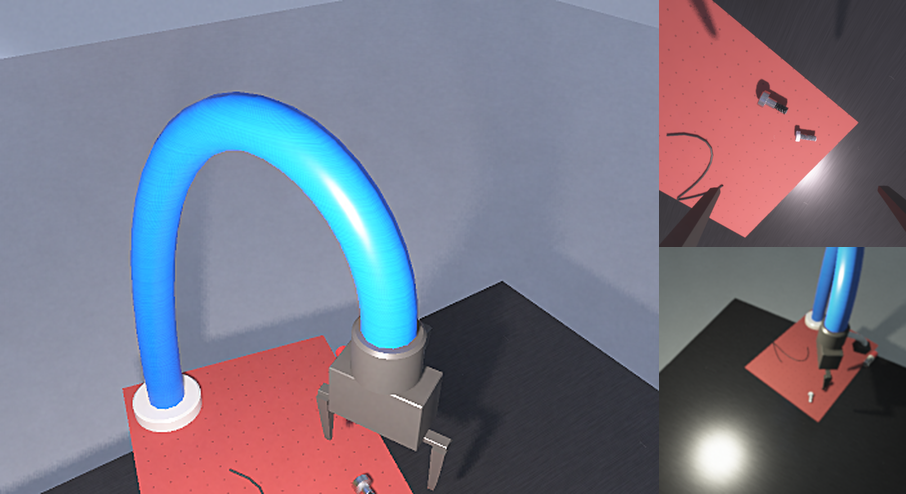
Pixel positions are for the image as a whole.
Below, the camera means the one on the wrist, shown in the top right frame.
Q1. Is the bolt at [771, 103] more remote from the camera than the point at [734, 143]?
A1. no

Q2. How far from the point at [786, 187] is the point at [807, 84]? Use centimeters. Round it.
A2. 17 centimeters

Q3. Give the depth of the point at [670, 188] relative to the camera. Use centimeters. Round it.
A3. 27 centimeters

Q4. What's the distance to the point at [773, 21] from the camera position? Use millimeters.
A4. 184 millimeters

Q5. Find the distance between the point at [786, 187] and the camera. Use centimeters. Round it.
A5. 26 centimeters

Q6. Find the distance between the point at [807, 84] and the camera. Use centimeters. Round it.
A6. 21 centimeters

